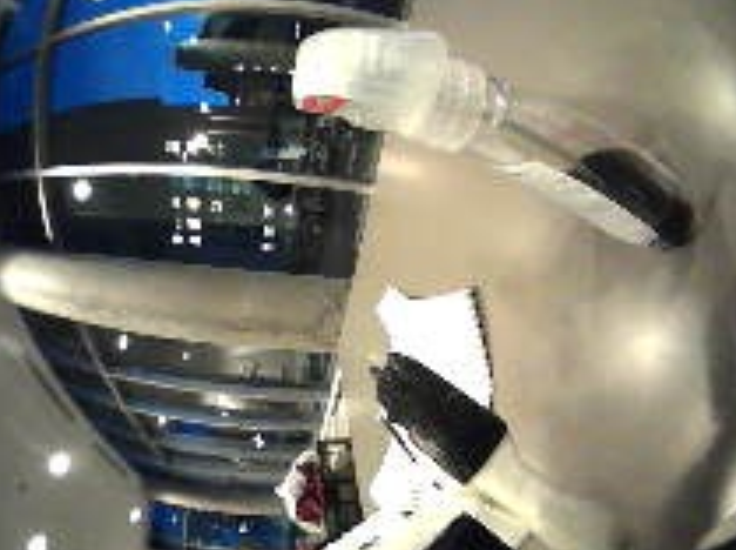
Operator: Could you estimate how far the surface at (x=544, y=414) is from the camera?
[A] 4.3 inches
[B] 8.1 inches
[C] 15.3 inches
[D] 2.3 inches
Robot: [B]
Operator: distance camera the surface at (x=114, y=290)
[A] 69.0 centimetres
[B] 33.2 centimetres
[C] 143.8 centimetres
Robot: [C]
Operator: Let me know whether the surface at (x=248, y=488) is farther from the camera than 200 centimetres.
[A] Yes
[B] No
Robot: [A]
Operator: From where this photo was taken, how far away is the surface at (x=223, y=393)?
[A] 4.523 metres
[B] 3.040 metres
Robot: [B]
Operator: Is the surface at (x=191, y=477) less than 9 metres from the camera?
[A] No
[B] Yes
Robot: [B]
